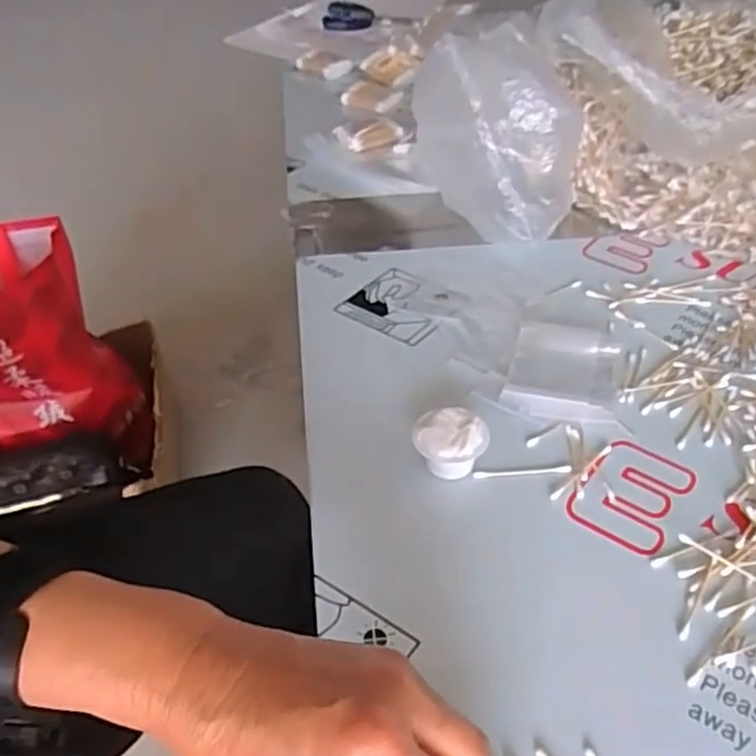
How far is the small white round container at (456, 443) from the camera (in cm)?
51.4
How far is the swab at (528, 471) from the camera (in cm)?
52.2
